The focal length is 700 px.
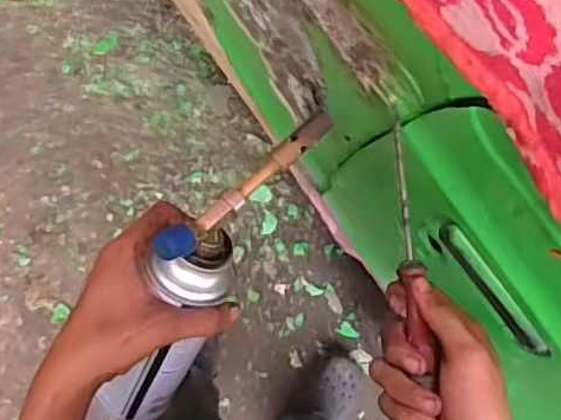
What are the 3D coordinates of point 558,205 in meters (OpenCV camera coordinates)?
(0.153, -0.003, 0.390)

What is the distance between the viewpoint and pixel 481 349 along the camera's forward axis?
426mm

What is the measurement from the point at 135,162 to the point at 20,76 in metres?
0.293

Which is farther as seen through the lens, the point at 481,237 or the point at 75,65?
the point at 75,65

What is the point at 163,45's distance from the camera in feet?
4.635

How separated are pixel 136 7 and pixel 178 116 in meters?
0.242

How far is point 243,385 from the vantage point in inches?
54.53

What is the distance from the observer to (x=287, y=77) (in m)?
0.703

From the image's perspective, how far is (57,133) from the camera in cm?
139.1

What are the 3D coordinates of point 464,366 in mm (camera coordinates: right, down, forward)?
(111, 94, 424)

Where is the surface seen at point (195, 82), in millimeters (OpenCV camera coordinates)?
(-171, -258, 1406)

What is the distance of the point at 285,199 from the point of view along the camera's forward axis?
4.637ft

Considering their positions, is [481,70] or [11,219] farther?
[11,219]

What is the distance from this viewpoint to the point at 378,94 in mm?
523

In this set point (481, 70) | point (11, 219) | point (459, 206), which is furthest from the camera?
point (11, 219)

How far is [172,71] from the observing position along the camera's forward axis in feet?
4.614

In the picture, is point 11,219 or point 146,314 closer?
point 146,314

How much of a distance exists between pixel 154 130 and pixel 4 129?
0.307 meters

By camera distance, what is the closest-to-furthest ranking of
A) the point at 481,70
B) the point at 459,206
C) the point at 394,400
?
the point at 481,70 → the point at 394,400 → the point at 459,206

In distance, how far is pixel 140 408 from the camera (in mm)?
532

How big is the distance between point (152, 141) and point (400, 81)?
956 millimetres

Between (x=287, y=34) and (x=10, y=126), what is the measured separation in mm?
963

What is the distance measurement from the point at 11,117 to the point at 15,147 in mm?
61
